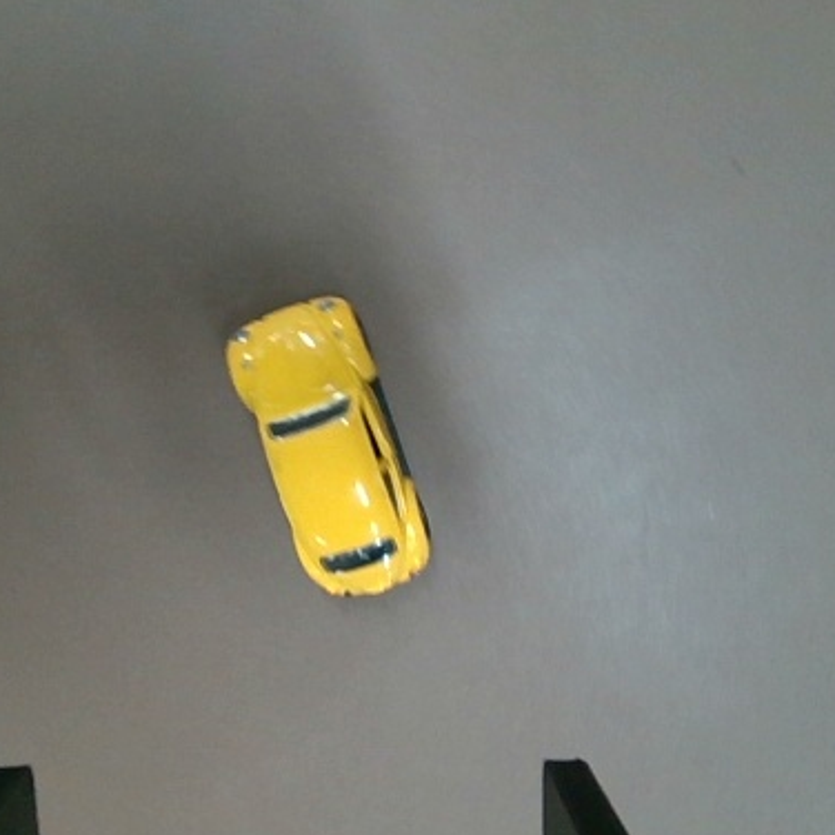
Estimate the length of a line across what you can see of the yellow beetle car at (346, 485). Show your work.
Physical span ≈ 10.0 cm
Opposite edges: (279, 309), (386, 589)
Apparent span = √((386 - 279)² + (589 - 309)²) = 300 px
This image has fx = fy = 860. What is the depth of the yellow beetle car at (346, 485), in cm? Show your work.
Distance from the camera = focal length × physical span / apparent span = 860 × 10.0 / 300 = 28.7 cm
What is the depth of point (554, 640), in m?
0.31
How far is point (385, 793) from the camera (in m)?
0.33
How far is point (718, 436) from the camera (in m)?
0.29
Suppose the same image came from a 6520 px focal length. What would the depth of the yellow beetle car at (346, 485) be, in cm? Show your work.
Distance from the camera = focal length × physical span / apparent span = 6520 × 10.0 / 300 = 217.3 cm
